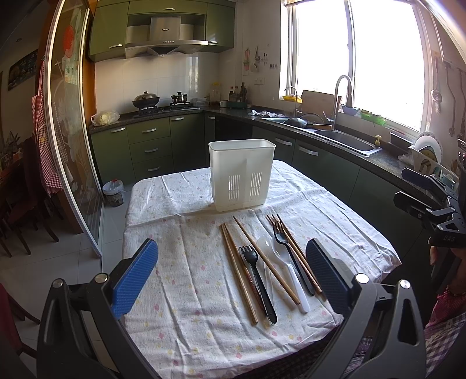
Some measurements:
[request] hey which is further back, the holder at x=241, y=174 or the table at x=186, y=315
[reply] holder
